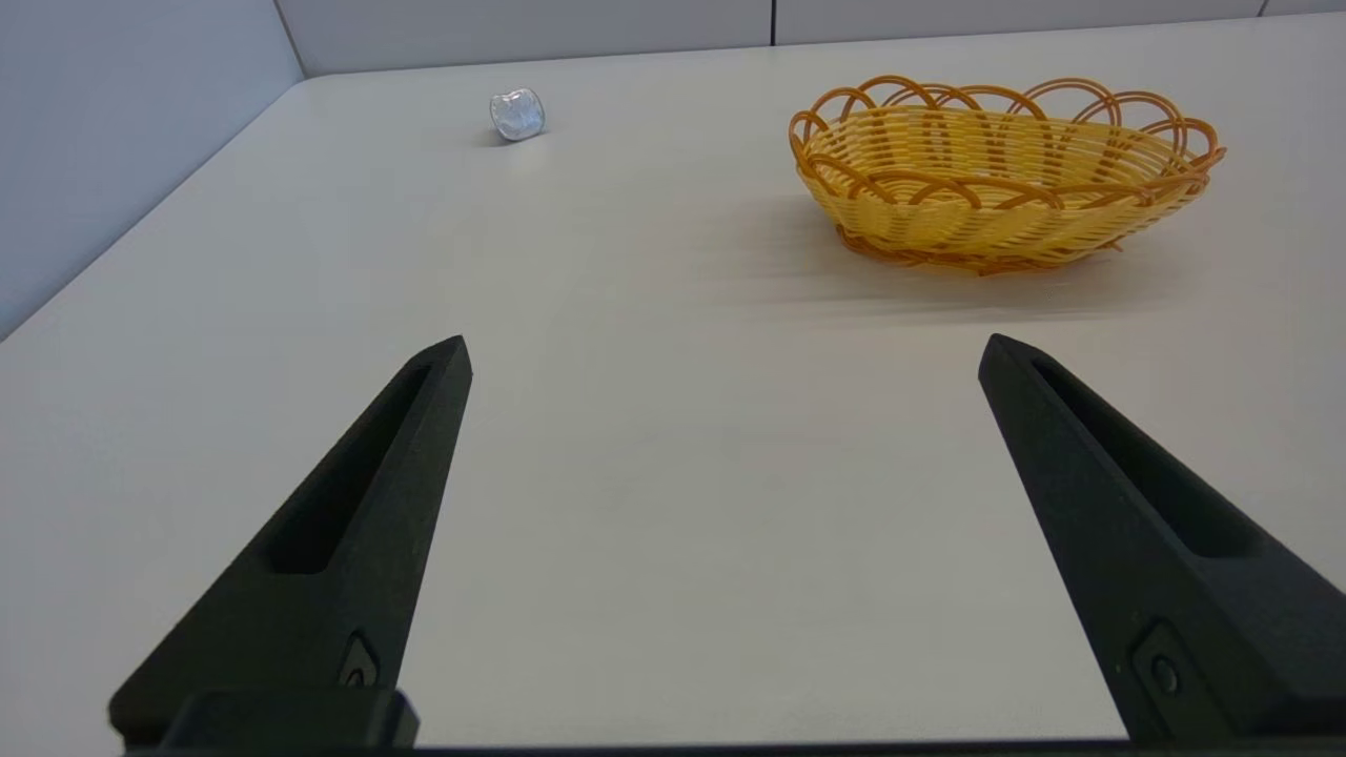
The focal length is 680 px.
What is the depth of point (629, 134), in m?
0.459
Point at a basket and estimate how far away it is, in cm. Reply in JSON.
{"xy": [960, 182], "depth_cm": 27.7}
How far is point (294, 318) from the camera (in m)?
0.321
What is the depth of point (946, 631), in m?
0.187
